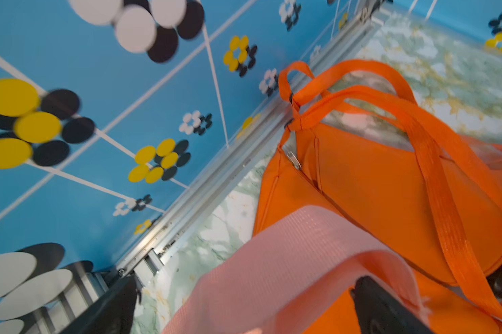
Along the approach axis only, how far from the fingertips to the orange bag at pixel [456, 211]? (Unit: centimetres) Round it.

about 15 centimetres

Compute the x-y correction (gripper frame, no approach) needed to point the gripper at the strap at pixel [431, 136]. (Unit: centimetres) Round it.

right 27 centimetres / down 3 centimetres

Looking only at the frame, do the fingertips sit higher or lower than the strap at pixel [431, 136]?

lower

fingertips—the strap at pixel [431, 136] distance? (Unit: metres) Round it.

about 0.36 metres

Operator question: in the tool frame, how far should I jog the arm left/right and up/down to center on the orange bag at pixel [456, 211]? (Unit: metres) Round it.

right 0.25 metres / down 0.08 metres

